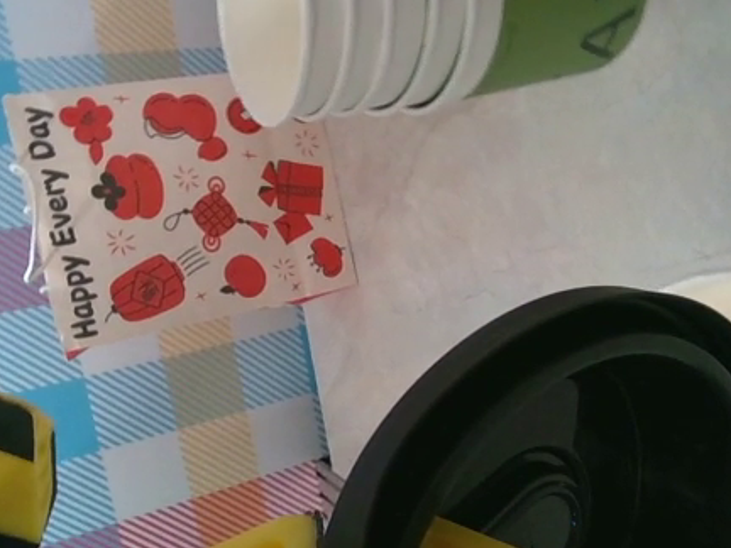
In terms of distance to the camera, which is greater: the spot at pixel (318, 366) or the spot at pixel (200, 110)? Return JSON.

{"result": "spot at pixel (318, 366)"}

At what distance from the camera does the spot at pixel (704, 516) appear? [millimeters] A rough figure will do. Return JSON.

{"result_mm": 120}

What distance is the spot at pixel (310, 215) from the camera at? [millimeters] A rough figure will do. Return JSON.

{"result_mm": 611}

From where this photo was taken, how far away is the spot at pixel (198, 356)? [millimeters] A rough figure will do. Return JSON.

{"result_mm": 783}

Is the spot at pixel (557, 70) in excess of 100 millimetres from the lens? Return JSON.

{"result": true}

